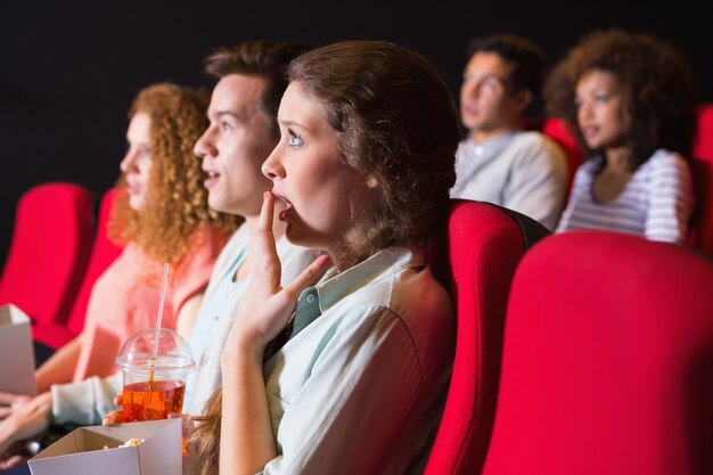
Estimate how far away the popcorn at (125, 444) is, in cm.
108.1
